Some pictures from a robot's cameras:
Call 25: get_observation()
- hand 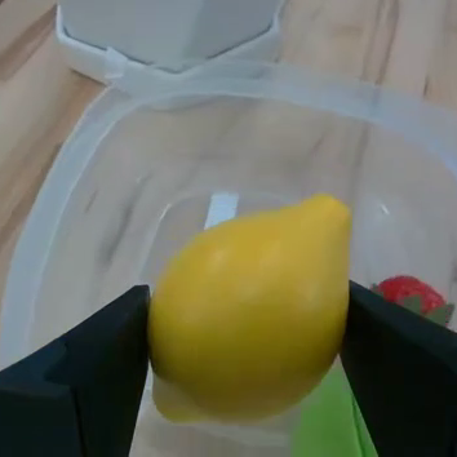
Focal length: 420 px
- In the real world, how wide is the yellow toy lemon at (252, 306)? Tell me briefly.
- My estimate is 4.2 cm.
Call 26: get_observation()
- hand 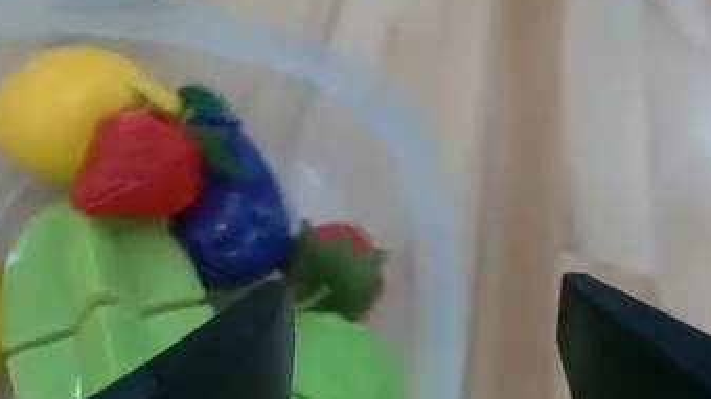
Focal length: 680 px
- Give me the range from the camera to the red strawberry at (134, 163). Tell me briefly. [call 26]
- About 17.1 cm from the camera.
